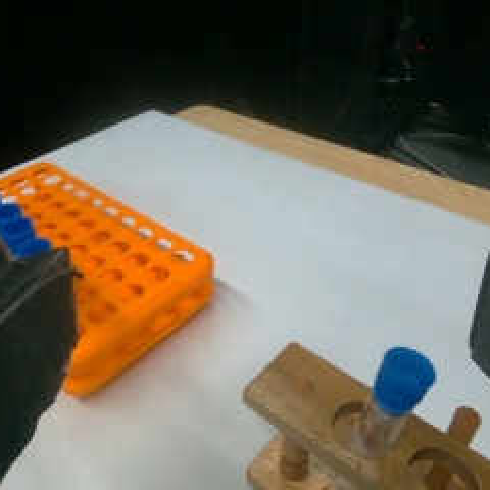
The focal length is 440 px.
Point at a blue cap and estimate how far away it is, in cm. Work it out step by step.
Position in the image: (407, 372)
Edge pixels: (388, 410), (417, 352)
Size in the image = √((417 - 388)² + (410 - 352)²) = 65 px
Physical size ≈ 2.1 cm
Depth = focal length × physical size / size in the image = 440 × 2.1 / 65 = 14.2 cm
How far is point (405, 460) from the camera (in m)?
0.153
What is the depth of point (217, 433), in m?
0.256
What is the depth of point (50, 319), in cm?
7.8
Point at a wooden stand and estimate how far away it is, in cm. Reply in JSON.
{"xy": [303, 393], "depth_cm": 17.8}
